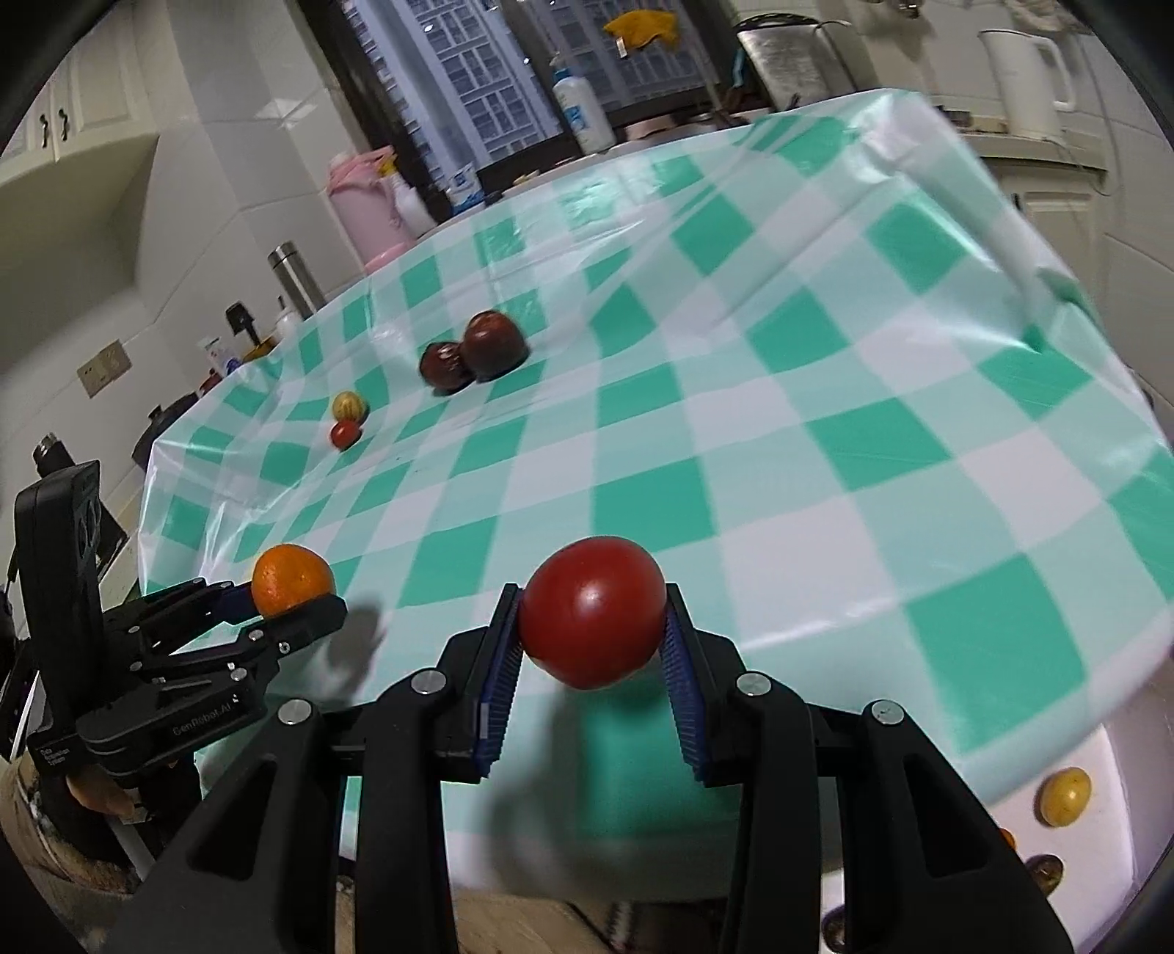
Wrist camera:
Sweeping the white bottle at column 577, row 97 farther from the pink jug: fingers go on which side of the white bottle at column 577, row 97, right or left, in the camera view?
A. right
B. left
B. left

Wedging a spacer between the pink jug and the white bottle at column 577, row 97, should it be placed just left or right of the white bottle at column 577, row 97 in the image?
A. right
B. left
B. left

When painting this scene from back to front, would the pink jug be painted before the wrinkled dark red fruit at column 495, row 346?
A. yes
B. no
A. yes

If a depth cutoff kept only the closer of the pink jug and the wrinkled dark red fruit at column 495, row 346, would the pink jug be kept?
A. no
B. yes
A. no

